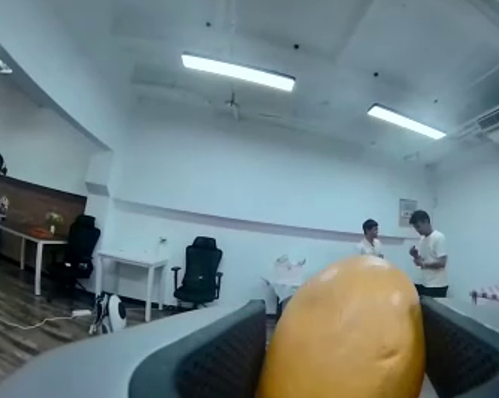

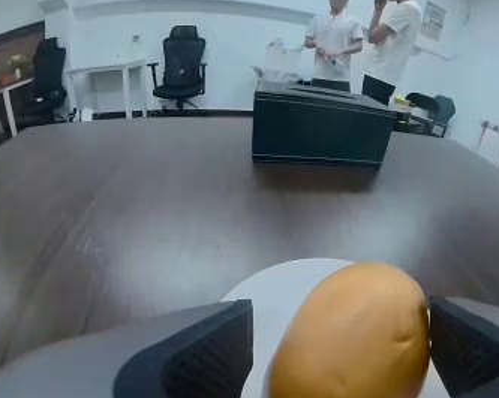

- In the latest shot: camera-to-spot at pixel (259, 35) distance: 2.77 metres.
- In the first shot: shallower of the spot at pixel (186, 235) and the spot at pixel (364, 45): The spot at pixel (364, 45).
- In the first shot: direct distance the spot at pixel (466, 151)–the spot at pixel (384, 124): 1.86 metres.
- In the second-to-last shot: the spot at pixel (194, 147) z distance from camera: 4.00 metres.
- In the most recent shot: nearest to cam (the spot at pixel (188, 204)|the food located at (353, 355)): The food located at (353, 355).
